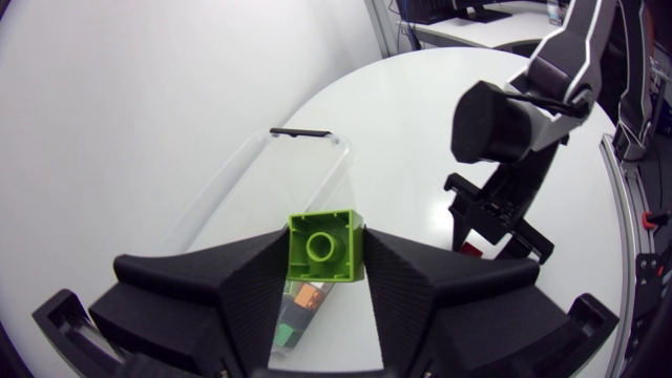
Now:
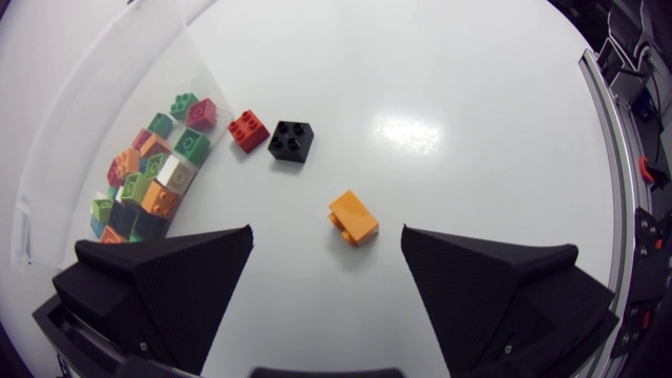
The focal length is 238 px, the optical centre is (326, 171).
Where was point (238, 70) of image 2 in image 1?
[356, 193]
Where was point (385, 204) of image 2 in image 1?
hidden
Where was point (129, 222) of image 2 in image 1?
[295, 315]
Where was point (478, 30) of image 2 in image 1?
hidden
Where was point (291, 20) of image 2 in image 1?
[388, 147]
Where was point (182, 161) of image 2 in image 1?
hidden
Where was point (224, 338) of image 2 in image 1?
out of view
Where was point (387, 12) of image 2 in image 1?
hidden
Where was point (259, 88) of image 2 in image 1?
[380, 213]
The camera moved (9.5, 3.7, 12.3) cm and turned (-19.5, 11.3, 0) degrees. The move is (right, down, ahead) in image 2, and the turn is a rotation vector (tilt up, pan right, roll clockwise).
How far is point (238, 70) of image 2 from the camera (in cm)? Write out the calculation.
Same point in image 1: (356, 193)
Lens distortion: too large to triangulate
Estimated depth ~ 30.3 cm
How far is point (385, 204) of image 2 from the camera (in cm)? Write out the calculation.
Same point in image 1: hidden, so can't triangulate
Estimated depth ~ 18.4 cm
